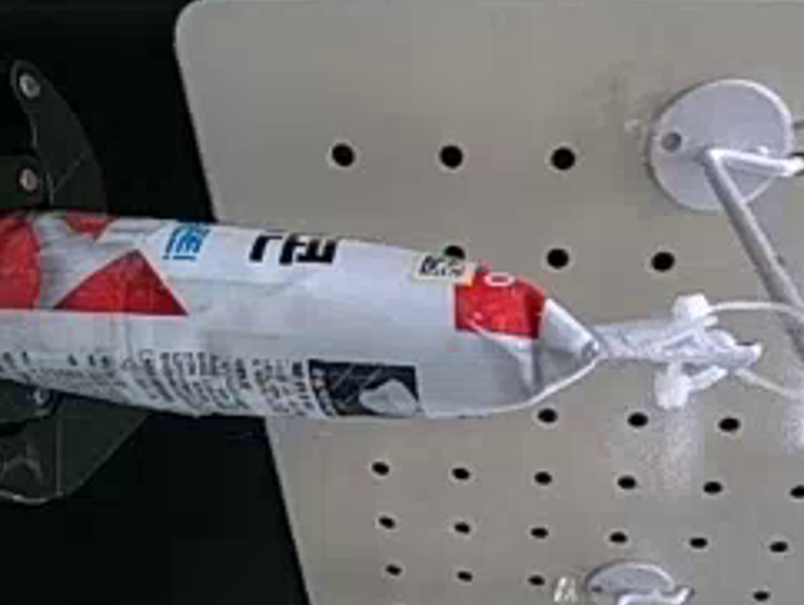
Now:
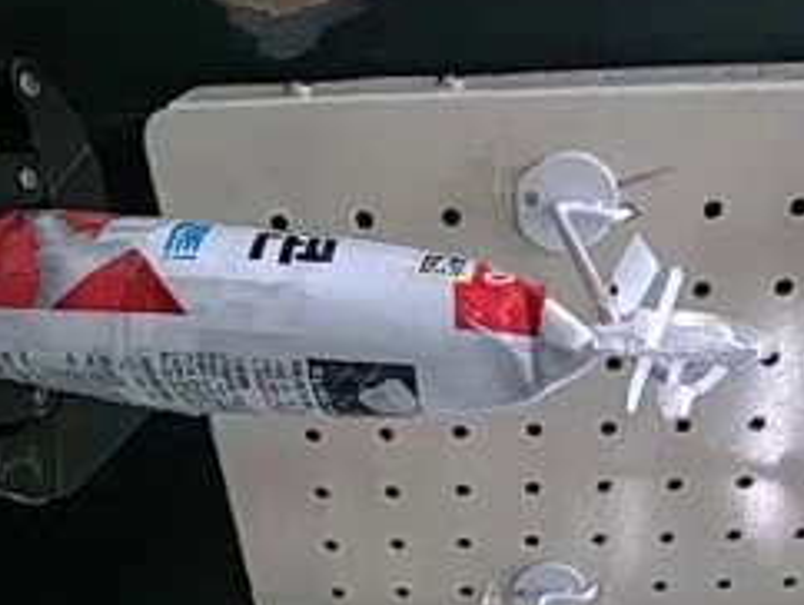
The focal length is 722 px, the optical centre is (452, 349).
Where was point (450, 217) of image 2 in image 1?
[562, 160]
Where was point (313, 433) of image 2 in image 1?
hidden
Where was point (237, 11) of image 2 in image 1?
out of view
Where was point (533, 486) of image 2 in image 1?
[627, 481]
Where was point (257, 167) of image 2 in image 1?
[317, 83]
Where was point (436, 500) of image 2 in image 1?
[511, 486]
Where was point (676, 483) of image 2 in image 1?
[801, 491]
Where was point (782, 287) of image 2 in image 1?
out of view
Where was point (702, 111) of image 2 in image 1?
out of view
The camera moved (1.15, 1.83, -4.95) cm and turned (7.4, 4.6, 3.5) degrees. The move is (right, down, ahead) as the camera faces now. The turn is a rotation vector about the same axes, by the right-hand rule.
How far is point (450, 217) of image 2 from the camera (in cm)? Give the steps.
In image 1: (562, 160)
Lens distortion: small
With the camera's turn undone = (562, 160) rotated by (-7.4, -4.6, -3.5) degrees = (493, 254)
Disparity in x = 493 - 450 = 43 px
Pixels from centre = 493 - 452 = 41 px
Depth = (focal length × move right - pixels from centre × move ahead) / disparity = (722 × 1.15 - 41 × (-4.95)) / 43 = (830.3 - (-202.95)) / 43 = 1033.25 / 43 = 24.0 cm
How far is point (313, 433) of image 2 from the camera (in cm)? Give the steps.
In image 1: hidden, so can't triangulate
Estimated depth ≈ 28.7 cm
